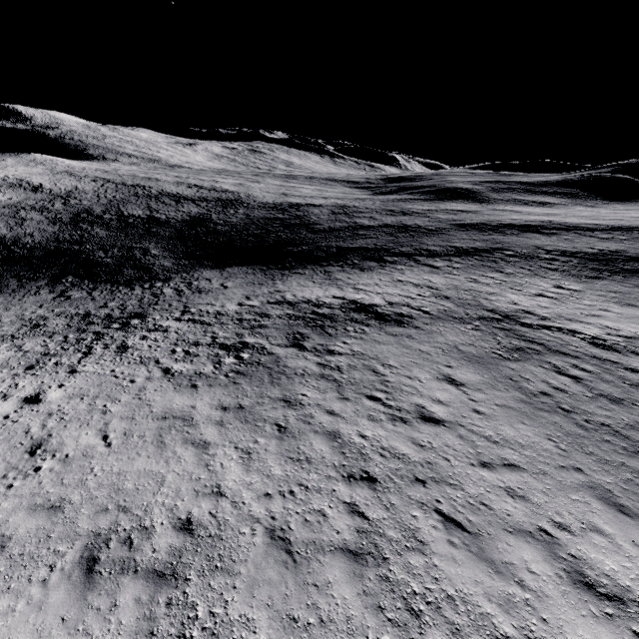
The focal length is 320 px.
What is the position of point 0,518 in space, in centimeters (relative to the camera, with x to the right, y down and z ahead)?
(-813, 508, 814)

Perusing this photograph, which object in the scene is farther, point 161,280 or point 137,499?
point 161,280

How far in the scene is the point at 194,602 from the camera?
616cm

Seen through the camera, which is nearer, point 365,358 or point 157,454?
point 157,454

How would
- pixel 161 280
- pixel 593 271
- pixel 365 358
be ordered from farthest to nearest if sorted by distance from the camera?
pixel 161 280 > pixel 593 271 > pixel 365 358

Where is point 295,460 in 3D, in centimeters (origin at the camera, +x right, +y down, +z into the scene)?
(-74, 429, 970)

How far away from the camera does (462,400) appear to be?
483 inches

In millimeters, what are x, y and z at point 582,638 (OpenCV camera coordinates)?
(4516, 5476, 5484)

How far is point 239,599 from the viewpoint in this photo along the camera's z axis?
6195mm

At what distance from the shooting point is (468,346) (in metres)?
16.6

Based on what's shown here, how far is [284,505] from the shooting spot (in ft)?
26.9

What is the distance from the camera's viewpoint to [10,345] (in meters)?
22.9

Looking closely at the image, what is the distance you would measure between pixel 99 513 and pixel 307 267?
31891mm

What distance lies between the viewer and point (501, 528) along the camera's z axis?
7.40 metres

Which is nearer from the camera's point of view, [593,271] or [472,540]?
[472,540]

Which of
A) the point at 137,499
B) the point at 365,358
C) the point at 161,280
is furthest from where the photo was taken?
the point at 161,280

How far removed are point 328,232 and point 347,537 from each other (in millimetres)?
48455

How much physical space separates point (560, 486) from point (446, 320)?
1245 centimetres

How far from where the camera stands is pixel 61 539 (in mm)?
7504

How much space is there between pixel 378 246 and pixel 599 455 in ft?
118

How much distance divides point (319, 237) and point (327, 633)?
47.5m

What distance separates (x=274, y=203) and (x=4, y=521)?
7915cm

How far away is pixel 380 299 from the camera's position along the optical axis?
25109 mm
